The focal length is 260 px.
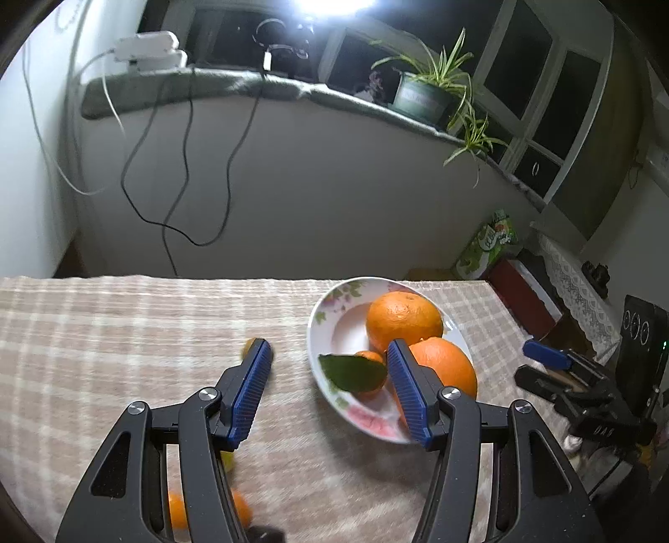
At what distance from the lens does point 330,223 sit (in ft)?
1.98

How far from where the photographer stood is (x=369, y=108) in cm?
41.9

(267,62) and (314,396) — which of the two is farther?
(267,62)

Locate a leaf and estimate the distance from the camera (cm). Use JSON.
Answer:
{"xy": [356, 372], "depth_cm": 17.7}

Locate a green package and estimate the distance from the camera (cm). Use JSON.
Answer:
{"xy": [487, 247], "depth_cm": 77.6}

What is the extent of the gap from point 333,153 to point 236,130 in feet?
0.64

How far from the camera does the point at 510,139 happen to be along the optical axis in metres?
1.43

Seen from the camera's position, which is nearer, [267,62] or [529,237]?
[267,62]

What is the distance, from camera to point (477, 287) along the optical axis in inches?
16.31

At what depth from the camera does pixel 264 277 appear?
66.5cm

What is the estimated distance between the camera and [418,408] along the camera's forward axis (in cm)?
7.5

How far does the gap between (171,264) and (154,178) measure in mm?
216

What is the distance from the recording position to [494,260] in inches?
30.15

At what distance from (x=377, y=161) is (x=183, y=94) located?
0.41 meters

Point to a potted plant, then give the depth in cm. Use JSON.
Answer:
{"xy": [422, 94], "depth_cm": 46.3}

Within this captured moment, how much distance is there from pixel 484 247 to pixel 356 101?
0.67 m

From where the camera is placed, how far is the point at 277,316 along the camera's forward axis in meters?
0.25

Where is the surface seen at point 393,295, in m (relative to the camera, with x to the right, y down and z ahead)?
(0.060, 0.017, 0.235)

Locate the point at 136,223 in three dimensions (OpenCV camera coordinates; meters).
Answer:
(-0.389, -0.109, 0.405)

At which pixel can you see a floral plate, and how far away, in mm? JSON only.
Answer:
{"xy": [326, 305], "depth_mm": 235}

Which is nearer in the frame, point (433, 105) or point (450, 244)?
point (433, 105)
